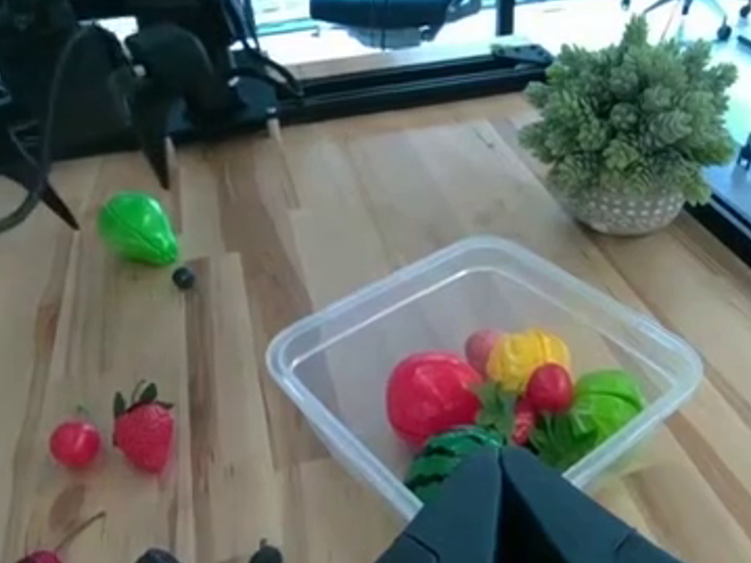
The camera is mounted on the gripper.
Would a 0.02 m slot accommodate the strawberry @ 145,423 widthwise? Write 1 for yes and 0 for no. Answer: 0
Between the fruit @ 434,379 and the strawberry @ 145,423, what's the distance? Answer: 0.161 m.
